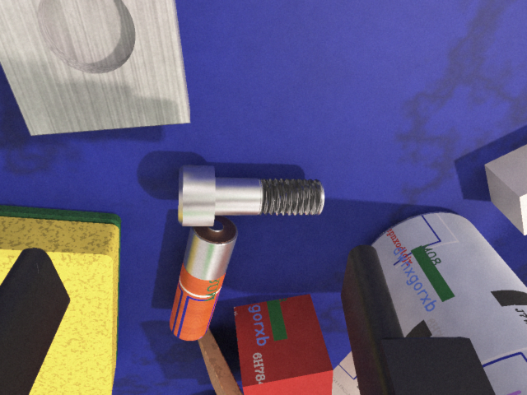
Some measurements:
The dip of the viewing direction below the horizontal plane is 52 deg.
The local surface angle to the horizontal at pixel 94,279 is 0 deg.
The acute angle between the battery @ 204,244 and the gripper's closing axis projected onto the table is 74 deg.
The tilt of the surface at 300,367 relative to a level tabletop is 90 deg.
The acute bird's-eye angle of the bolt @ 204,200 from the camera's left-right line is 7 deg.
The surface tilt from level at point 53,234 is 90 deg.
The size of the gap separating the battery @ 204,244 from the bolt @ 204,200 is 0.5 centimetres.
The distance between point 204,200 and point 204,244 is 2.7 centimetres.
